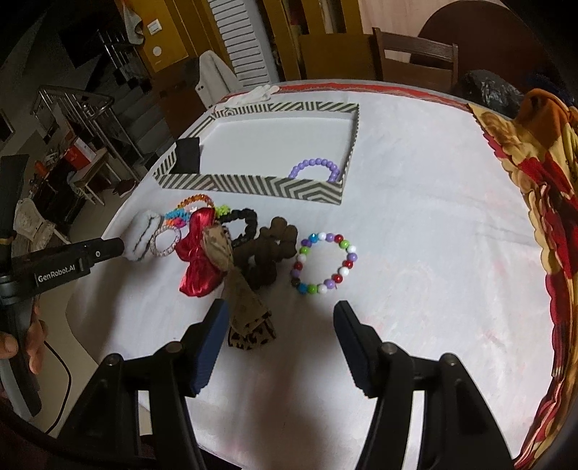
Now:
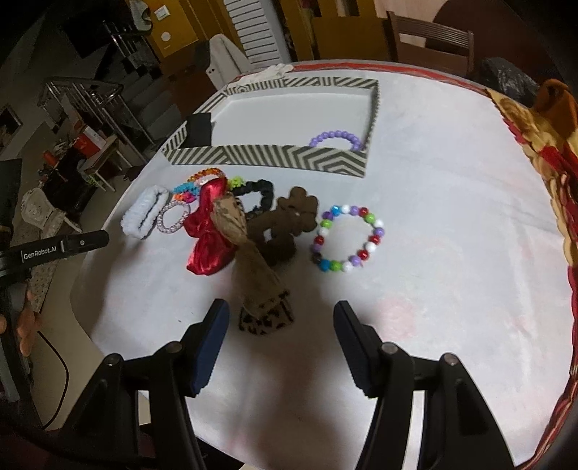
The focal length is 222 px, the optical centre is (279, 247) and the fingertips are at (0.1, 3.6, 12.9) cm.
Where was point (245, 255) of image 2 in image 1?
[232, 281]
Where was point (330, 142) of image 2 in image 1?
[310, 171]
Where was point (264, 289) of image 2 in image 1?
[249, 311]
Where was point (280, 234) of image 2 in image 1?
[263, 261]
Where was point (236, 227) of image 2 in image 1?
[223, 255]
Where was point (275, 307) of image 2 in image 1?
[259, 326]
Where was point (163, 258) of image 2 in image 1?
[157, 280]
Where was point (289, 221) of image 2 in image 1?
[270, 249]
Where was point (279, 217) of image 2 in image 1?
[261, 245]
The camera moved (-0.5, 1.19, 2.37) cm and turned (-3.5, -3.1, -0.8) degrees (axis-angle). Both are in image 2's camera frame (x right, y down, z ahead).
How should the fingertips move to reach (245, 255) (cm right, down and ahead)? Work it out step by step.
Same point in image 1: (232, 281)
Lens distortion: too large to triangulate
Depth ≈ 17.8 cm
Right of the camera = (x - centre x) * depth / focal length = (245 - 279) * 17.8 / 222 = -2.7 cm
Down from the camera = (y - centre y) * depth / focal length = (255 - 247) * 17.8 / 222 = 0.6 cm
Offset = (right, down, depth) - fingertips = (-2.7, 0.6, 17.8) - (0.1, 3.6, 12.9) = (-2.8, -3.0, 4.9) cm
Would the fingertips close on that exact spot? no
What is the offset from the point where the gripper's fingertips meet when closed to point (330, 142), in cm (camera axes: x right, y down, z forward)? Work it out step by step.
Same point in image 1: (310, 171)
Lens distortion: too large to triangulate
Depth ≈ 25.8 cm
Right of the camera ≈ 6.5 cm
Down from the camera ≈ -13.4 cm
Offset = (right, down, depth) - fingertips = (6.5, -13.4, 25.8) - (0.1, 3.6, 12.9) = (6.4, -17.0, 12.9) cm
Would the fingertips close on that exact spot? no
